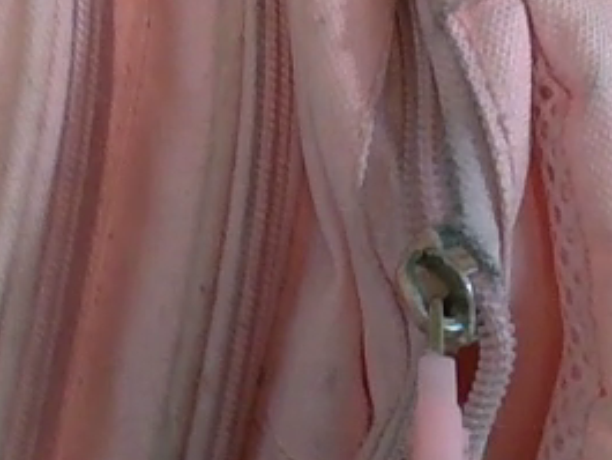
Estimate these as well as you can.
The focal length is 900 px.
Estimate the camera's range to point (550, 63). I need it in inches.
5 in.

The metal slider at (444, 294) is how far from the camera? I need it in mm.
109 mm.

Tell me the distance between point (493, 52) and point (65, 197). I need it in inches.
3 in.

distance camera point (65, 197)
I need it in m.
0.16 m.

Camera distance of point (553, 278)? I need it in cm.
12 cm.

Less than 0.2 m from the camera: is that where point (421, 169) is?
Yes.

